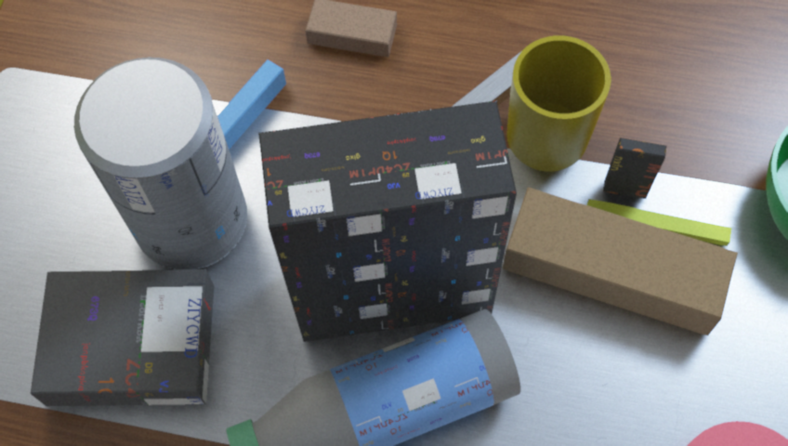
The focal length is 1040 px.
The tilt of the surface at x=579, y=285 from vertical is 0°.
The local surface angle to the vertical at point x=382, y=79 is 90°.
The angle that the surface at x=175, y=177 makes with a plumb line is 0°.
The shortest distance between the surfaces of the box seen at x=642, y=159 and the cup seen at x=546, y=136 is 17 mm.
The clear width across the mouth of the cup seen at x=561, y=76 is 47 mm.
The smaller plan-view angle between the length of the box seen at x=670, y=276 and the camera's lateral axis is 20°.
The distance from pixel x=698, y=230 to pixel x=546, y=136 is 103 mm.
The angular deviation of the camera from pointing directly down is 25°.
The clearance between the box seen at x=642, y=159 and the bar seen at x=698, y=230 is 9 mm.
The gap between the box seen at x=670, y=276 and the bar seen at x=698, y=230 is 7 mm.
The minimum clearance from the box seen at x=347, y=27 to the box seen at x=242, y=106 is 31 mm.
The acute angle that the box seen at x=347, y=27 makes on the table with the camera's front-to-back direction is 76°.
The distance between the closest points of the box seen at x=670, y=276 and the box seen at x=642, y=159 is 26 mm.
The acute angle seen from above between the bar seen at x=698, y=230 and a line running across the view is 13°.
